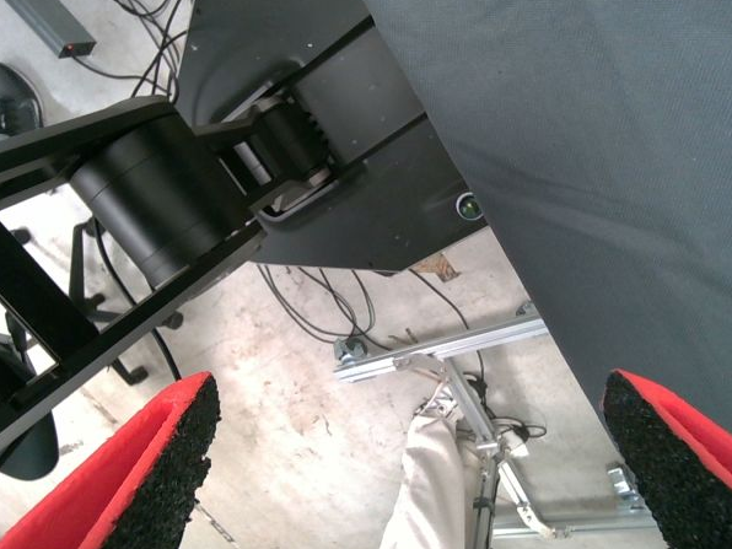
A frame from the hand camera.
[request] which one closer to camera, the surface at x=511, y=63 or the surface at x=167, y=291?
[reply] the surface at x=511, y=63
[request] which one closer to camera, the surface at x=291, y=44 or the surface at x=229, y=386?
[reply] the surface at x=291, y=44
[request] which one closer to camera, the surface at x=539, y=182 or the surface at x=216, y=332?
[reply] the surface at x=539, y=182
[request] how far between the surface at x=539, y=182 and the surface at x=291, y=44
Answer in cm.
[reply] roughly 73.7 cm
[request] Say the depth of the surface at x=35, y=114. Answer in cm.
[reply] roughly 137.3 cm
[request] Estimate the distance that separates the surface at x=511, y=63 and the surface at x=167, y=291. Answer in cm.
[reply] roughly 31.5 cm
